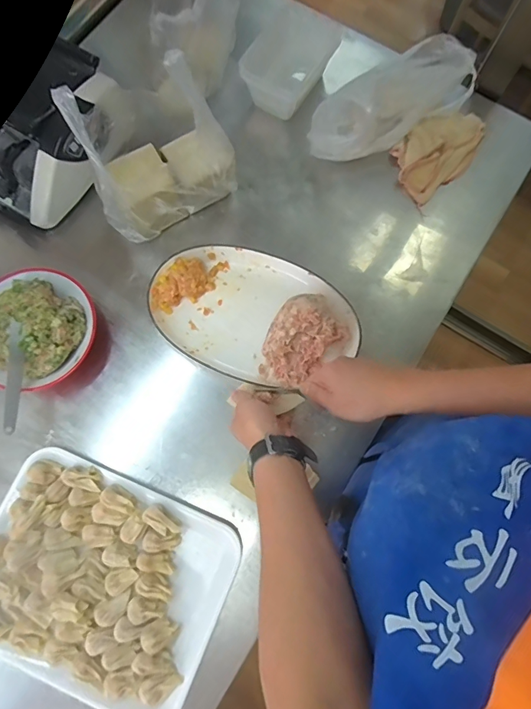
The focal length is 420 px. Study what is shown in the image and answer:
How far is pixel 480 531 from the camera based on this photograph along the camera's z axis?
0.912 feet

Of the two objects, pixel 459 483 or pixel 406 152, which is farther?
pixel 406 152

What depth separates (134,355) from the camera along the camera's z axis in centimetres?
62.6

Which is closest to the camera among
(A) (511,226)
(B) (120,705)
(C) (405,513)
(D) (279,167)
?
(C) (405,513)

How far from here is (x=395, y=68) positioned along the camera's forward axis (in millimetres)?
755

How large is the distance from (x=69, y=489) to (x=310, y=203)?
1.841 ft

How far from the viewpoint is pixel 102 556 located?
0.540m

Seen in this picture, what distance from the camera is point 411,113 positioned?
71.7 centimetres

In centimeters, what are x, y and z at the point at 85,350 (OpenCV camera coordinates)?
(-25.2, -0.6, 58.3)

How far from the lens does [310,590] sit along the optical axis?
33.4 cm

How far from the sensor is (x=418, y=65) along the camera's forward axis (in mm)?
743

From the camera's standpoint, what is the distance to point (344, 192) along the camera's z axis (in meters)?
0.703

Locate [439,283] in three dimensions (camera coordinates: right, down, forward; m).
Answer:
(0.280, -0.114, 0.674)

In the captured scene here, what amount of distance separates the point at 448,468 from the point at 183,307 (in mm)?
441

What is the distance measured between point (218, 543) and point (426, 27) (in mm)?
2423

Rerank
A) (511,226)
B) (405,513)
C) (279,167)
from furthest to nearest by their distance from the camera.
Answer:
(511,226), (279,167), (405,513)

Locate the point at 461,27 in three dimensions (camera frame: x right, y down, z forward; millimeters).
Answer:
(679, -1131, 1462)

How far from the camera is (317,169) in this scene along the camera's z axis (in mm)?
699

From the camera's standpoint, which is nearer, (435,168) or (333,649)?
(333,649)

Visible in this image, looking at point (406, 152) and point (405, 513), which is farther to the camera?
point (406, 152)

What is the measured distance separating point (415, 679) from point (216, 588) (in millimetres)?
386

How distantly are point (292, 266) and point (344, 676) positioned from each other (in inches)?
19.57

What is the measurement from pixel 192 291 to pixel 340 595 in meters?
0.433
